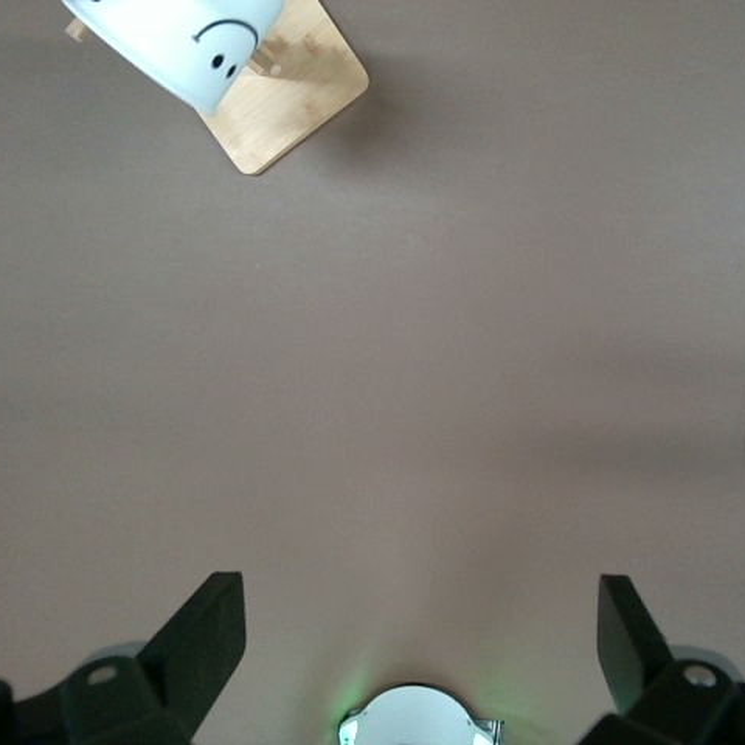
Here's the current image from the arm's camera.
Input: How far off is the cup at <190, 47> from the fingertips in each gripper direction?
Output: Left 5.5 inches / up 9.1 inches / forward 7.5 inches.
